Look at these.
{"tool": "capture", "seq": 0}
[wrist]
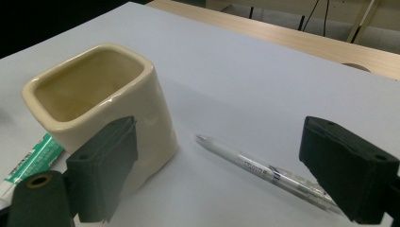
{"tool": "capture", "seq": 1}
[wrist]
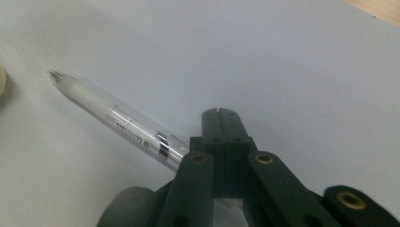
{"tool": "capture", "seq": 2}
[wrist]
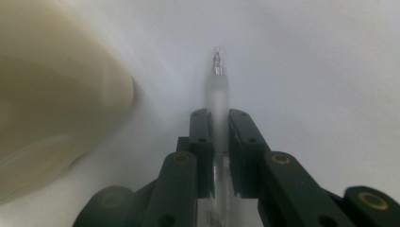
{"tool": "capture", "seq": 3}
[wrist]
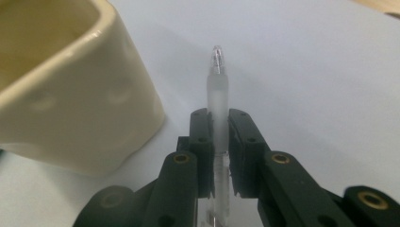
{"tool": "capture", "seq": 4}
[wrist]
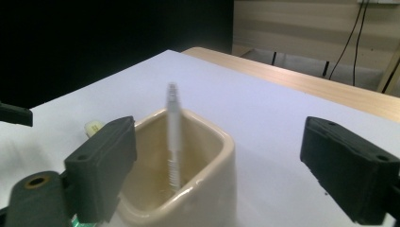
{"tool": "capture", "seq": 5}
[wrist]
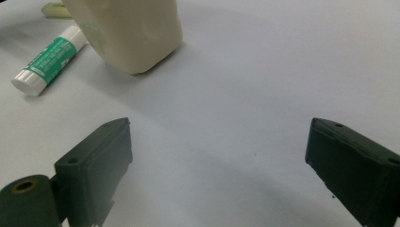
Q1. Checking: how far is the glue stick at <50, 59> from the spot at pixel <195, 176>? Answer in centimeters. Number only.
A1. 20.4

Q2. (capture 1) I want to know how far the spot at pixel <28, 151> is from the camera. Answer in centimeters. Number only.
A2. 11.2

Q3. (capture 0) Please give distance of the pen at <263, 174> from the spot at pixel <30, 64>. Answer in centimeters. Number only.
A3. 45.6

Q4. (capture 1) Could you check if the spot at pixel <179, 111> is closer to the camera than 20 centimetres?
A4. Yes

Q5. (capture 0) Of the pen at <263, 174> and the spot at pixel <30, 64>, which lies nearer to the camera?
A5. pen at <263, 174>

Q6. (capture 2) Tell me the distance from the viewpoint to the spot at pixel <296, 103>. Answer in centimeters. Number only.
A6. 11.1

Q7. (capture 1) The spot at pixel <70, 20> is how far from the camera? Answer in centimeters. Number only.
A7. 15.8

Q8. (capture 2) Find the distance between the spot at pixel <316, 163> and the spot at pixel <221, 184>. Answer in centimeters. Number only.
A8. 5.6

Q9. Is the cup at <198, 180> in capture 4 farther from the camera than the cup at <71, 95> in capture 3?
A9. Yes

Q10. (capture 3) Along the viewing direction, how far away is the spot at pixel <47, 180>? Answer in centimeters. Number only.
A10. 16.8

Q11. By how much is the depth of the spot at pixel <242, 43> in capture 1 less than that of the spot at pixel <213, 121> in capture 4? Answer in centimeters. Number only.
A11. 16.0

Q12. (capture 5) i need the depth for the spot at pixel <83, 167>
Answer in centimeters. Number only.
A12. 6.0

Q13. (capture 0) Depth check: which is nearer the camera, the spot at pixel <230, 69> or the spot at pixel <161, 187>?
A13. spot at pixel <161, 187>

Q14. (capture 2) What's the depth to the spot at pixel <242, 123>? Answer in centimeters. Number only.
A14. 8.4

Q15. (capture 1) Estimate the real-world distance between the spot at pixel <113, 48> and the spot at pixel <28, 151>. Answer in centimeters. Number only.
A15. 8.3

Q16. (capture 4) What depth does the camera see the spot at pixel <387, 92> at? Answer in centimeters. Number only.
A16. 116.5

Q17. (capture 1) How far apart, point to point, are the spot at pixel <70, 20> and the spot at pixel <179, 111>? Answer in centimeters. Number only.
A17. 11.6

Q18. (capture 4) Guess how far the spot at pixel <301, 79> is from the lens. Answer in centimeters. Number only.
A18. 42.5

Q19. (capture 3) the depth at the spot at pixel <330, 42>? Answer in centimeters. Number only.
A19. 21.0

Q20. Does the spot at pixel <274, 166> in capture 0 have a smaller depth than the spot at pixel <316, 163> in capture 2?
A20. No

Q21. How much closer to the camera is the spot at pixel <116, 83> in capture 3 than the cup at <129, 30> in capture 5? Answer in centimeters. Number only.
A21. 6.5

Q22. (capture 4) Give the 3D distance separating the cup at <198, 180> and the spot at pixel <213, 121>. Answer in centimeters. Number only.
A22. 20.8

